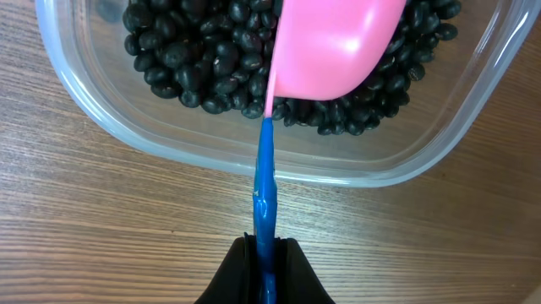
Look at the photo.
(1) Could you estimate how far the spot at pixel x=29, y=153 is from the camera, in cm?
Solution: approximately 15.6 cm
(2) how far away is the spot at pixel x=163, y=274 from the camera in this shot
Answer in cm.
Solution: approximately 22.1 cm
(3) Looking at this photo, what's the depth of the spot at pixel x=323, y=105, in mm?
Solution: approximately 137 mm
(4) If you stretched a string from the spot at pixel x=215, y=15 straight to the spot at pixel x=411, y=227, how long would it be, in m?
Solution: approximately 0.255 m
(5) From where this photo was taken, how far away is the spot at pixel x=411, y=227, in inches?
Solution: approximately 10.4 in
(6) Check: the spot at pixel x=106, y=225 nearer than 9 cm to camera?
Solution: nope
